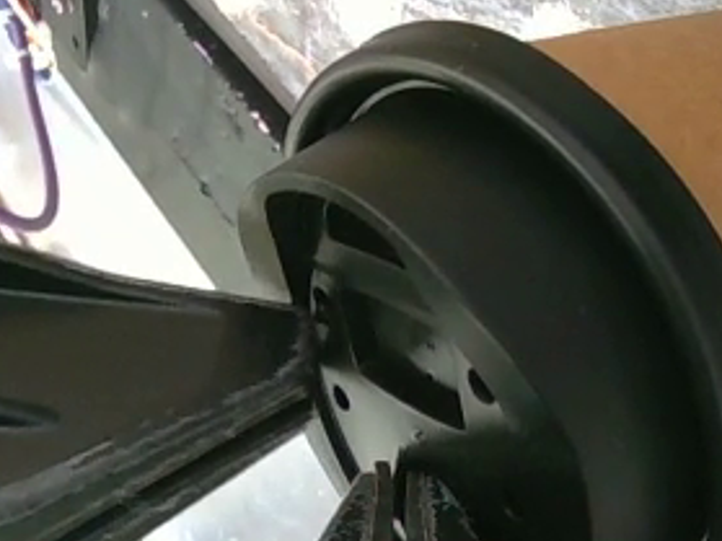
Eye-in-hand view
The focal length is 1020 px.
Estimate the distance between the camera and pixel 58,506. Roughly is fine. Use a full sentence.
The camera sees pixel 58,506 at a depth of 122 millimetres.

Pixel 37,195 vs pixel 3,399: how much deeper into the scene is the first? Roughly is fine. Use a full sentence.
The range offset of pixel 37,195 beyond pixel 3,399 is 573 millimetres.

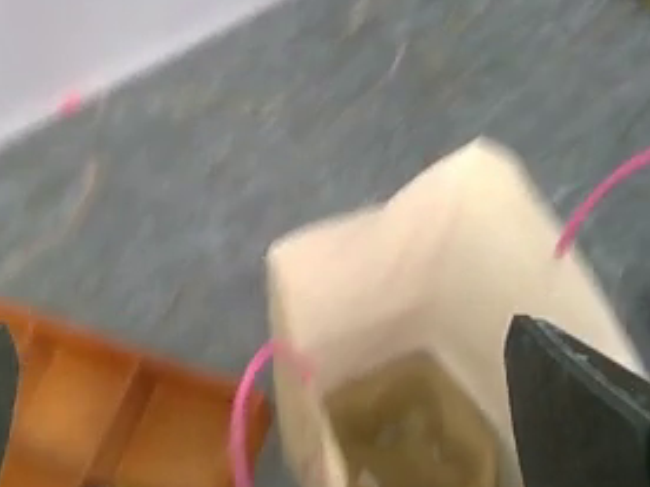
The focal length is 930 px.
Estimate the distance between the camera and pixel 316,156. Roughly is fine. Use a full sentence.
The camera sees pixel 316,156 at a depth of 745 millimetres.

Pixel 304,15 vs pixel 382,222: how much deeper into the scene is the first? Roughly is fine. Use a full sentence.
The range offset of pixel 304,15 beyond pixel 382,222 is 408 millimetres.

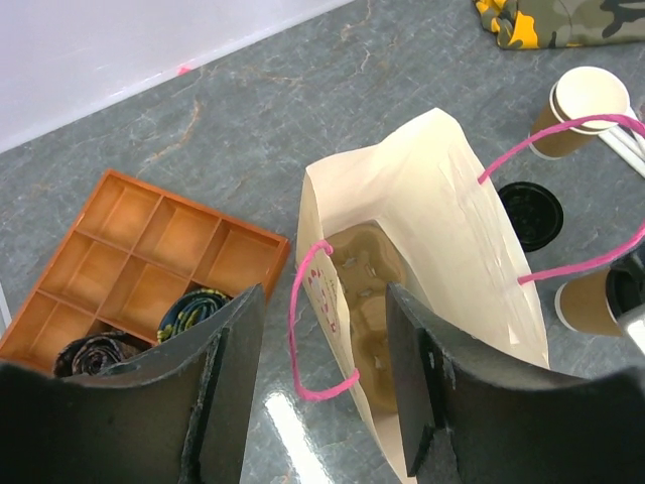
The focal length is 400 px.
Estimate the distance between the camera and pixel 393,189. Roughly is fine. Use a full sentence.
The camera sees pixel 393,189 at a depth of 385 millimetres.

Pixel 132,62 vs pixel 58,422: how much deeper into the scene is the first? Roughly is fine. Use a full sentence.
The range offset of pixel 132,62 beyond pixel 58,422 is 535 millimetres.

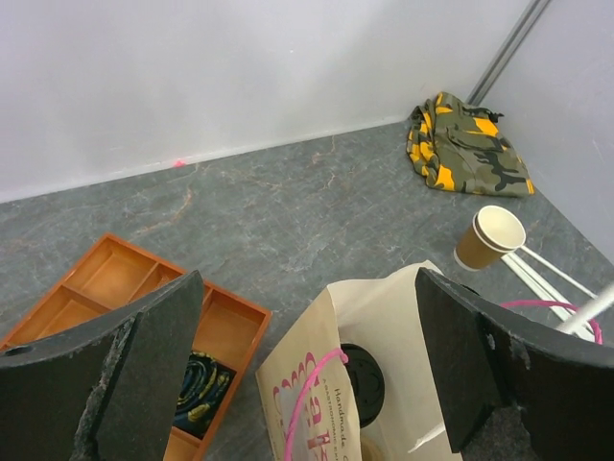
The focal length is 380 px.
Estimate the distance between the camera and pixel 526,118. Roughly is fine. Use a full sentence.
The camera sees pixel 526,118 at a depth of 915 millimetres.

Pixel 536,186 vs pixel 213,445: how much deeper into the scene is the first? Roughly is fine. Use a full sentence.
The range offset of pixel 536,186 beyond pixel 213,445 is 468 millimetres.

